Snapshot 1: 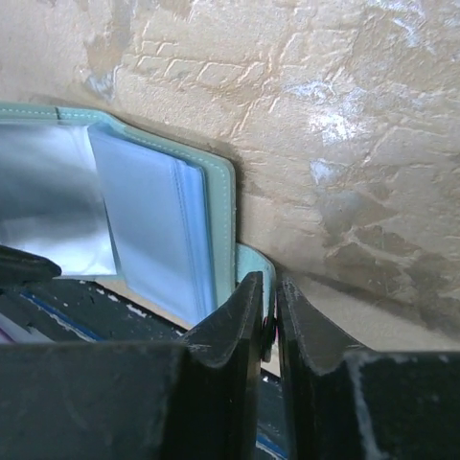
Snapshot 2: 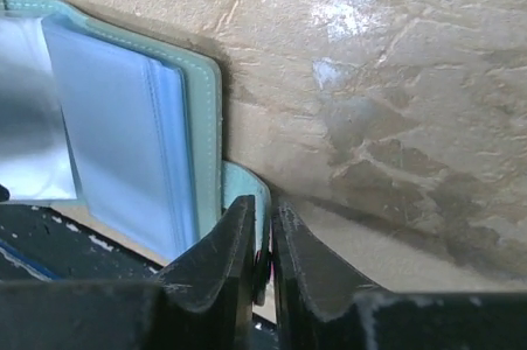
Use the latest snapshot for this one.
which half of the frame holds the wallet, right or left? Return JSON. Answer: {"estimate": "left"}
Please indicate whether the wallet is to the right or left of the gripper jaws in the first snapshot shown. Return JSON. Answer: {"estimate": "left"}
